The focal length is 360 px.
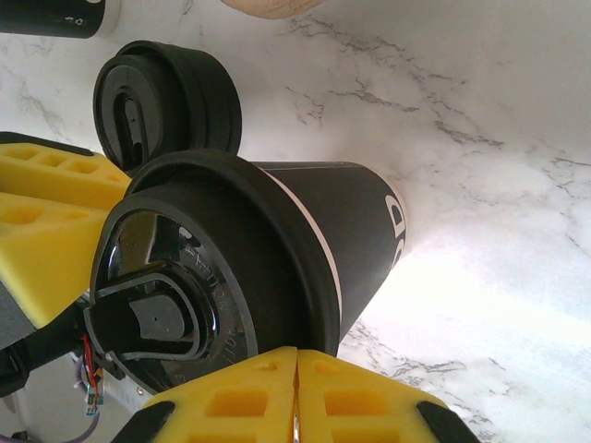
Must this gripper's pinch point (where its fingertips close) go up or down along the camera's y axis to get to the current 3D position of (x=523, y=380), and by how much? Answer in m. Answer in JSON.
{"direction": "down", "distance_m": 0.037}

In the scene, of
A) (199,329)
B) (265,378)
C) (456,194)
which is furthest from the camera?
(456,194)

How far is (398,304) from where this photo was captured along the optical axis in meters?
0.195

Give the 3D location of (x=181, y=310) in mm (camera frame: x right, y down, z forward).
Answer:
(-30, 23, 95)

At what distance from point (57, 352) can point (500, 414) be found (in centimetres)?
43.5

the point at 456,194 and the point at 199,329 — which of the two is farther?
the point at 456,194

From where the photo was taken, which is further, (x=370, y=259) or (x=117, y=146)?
(x=117, y=146)

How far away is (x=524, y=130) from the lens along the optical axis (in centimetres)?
14.6

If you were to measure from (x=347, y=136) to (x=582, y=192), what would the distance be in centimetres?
10.3

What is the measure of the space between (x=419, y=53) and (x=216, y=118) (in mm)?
112

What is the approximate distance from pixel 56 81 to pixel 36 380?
541mm

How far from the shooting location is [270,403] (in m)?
0.064

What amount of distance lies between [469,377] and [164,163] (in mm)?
176

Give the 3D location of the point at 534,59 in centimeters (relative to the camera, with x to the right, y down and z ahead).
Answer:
(9.2, -6.4, 13.9)

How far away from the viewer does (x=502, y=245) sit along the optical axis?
0.160m

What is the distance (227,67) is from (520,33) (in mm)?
156

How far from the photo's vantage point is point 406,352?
19.9 cm

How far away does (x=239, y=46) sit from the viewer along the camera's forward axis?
215 mm

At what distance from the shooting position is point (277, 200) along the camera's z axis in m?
0.091

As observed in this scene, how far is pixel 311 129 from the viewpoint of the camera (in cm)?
20.1

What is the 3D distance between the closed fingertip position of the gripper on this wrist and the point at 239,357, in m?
0.015

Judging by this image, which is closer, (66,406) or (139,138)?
(139,138)

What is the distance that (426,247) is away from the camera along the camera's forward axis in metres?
0.180

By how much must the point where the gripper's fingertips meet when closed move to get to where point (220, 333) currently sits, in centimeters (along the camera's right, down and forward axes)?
(-2.0, -0.7, 0.3)

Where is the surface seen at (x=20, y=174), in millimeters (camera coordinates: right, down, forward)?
(-104, -19, 136)

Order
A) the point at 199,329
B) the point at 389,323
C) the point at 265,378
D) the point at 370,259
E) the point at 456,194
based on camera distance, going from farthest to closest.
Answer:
the point at 389,323, the point at 456,194, the point at 370,259, the point at 199,329, the point at 265,378

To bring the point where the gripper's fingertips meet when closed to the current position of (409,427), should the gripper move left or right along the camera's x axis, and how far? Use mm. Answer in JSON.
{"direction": "right", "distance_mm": 17}
